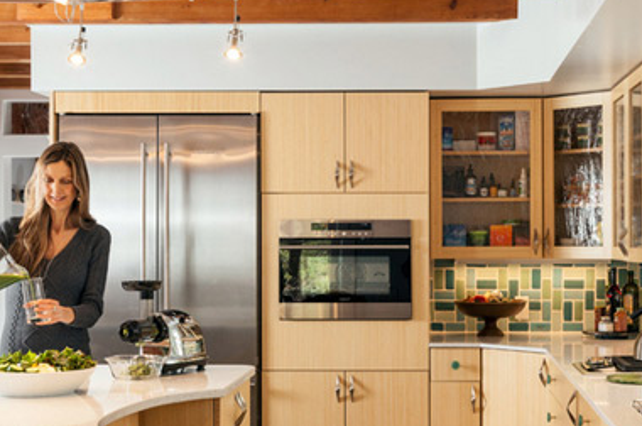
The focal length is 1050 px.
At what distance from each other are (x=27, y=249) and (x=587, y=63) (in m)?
2.19

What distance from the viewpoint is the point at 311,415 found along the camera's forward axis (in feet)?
15.7

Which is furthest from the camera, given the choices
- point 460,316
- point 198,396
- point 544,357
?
point 460,316

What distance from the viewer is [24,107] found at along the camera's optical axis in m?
6.88

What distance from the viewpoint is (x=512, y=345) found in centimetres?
462

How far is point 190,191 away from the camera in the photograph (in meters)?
4.83

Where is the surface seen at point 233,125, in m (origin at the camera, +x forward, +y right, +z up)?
(4.84, -0.40, 0.40)

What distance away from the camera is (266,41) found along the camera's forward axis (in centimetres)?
489

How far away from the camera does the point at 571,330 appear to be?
5.29 m

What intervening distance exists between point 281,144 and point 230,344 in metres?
0.94

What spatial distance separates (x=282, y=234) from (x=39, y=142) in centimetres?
254

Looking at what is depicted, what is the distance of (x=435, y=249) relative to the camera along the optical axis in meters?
5.05

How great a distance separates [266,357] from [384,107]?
1270mm

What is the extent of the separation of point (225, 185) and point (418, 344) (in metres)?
1.14

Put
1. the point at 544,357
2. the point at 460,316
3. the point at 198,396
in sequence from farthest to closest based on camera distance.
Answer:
1. the point at 460,316
2. the point at 544,357
3. the point at 198,396

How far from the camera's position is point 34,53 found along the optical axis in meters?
4.97

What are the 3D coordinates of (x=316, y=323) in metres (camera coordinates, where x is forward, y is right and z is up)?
(4.81, -0.02, -0.51)

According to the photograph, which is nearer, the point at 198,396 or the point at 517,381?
the point at 198,396

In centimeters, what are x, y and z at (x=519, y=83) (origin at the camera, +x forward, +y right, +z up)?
(459, 87, 57)

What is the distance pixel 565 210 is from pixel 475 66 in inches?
31.4

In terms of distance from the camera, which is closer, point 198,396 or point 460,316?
point 198,396

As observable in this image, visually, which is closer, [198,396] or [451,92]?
[198,396]

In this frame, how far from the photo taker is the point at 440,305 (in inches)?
211
